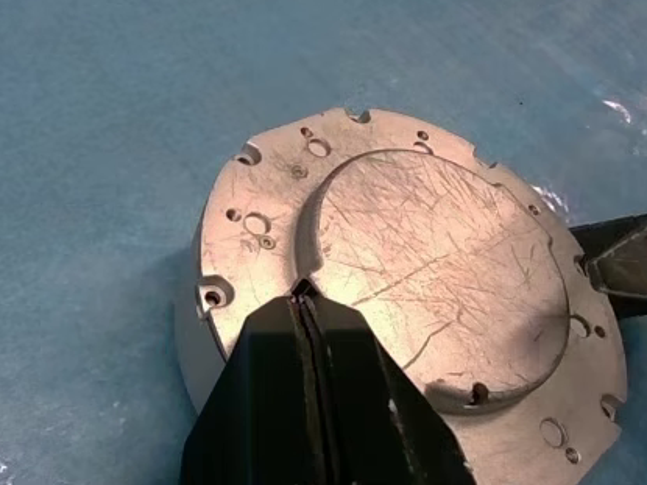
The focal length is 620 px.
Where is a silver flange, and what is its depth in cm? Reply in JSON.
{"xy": [376, 206], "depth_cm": 11.8}
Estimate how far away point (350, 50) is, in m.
0.25
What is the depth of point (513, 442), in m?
0.11
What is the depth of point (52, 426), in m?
0.13
